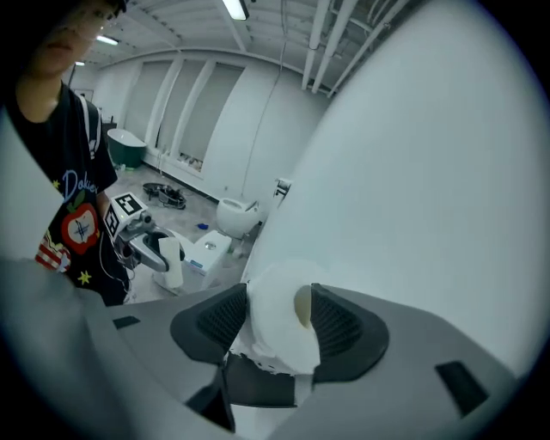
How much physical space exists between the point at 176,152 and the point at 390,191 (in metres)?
3.001

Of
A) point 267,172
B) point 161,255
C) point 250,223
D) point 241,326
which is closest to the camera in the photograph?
point 241,326

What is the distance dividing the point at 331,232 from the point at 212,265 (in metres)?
0.698

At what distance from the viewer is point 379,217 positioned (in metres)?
0.139

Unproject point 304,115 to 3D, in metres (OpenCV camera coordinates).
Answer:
(0.445, -1.610, 1.661)

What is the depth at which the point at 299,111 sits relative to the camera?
5.414 ft

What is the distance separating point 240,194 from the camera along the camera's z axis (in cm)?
207.6

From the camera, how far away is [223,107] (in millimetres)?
1681

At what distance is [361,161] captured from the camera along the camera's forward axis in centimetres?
24.5

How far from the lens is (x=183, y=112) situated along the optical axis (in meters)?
1.702

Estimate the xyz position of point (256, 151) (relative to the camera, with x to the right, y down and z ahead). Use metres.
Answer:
(-0.297, -1.062, 1.869)

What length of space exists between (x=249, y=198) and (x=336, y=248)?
1.992 m

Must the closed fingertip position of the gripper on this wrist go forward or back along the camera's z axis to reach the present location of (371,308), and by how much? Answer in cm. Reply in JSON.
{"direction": "back", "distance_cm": 5.7}

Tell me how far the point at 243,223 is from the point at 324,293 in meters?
1.587

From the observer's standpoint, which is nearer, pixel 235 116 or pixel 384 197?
pixel 384 197

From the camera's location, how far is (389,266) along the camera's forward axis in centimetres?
9.7

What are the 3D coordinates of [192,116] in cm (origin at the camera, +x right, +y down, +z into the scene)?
(-151.8, -190.4, 176.9)

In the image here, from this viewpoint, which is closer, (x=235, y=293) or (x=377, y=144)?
(x=235, y=293)

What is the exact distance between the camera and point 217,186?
2.059 metres

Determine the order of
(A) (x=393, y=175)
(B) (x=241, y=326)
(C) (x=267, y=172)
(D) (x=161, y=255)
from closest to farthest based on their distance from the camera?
(B) (x=241, y=326), (A) (x=393, y=175), (D) (x=161, y=255), (C) (x=267, y=172)

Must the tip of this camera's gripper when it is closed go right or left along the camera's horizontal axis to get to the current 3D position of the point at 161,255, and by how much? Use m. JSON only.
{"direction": "left", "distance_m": 0.212}

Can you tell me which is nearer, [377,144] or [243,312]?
[243,312]

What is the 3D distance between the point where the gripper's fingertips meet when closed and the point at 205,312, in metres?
0.061

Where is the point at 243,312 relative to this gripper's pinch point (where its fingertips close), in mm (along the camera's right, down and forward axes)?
(-18, 20, -18)

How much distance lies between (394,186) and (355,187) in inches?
3.73

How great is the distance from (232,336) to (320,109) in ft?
8.203

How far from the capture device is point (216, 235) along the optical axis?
3.013 feet
